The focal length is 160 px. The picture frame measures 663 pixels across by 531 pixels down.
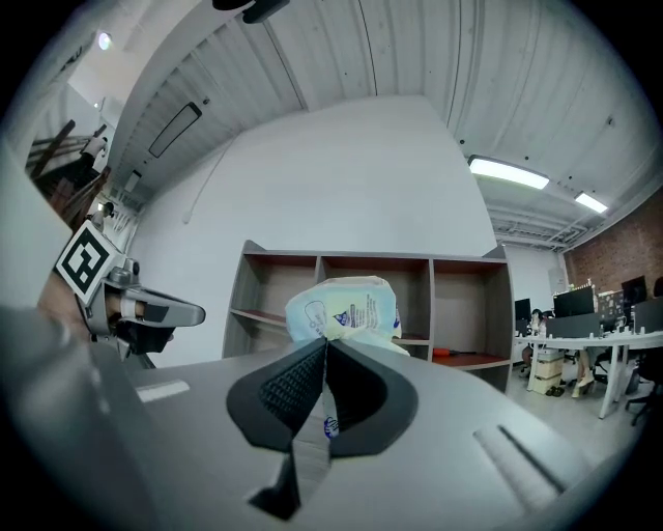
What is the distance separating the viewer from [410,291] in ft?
1.568

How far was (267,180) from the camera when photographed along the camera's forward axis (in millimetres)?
836

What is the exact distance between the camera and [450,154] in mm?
598

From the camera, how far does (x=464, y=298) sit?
424mm

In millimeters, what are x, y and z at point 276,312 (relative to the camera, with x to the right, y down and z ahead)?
(-215, 185, 568)

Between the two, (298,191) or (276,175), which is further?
(276,175)

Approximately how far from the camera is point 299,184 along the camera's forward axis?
0.752 m

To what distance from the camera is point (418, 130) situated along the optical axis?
27.49 inches

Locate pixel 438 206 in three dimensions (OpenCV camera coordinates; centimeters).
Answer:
(42.9, -23.2, 53.7)

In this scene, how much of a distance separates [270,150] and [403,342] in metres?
1.345

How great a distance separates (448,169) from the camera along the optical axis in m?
0.575

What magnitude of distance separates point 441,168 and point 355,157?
0.433 meters

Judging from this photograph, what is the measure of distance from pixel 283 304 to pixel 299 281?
109mm

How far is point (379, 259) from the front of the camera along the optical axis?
0.424m

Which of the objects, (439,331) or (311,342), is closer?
(311,342)

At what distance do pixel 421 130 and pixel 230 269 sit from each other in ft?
4.384

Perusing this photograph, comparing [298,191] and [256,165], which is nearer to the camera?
[298,191]
